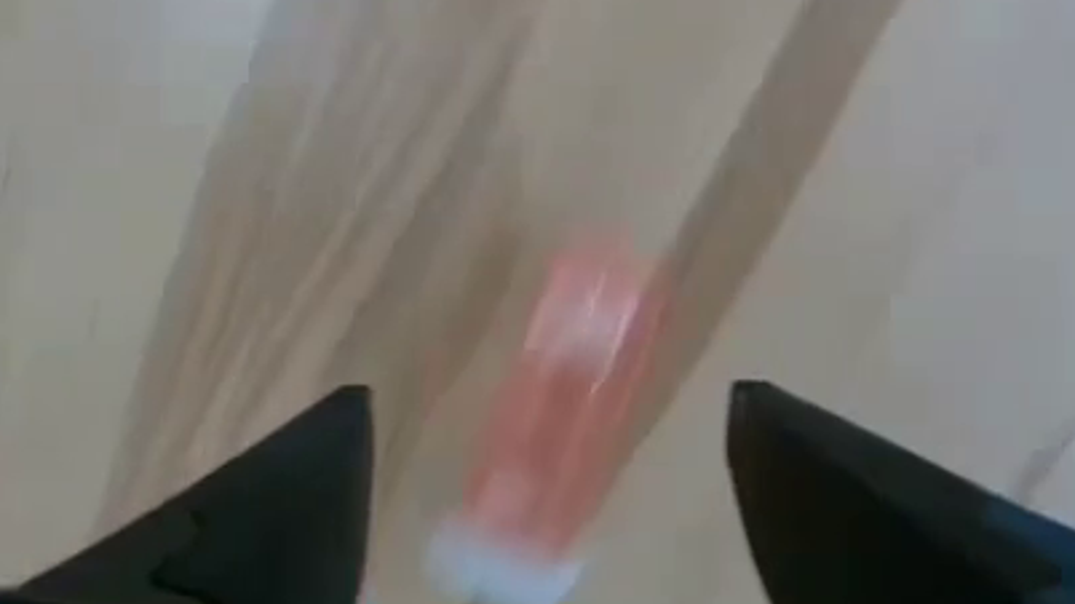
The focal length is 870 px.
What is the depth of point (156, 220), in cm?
17.3
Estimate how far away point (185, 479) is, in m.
0.181
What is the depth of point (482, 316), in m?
0.171
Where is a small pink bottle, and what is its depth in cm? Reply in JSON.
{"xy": [549, 426], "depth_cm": 17.3}
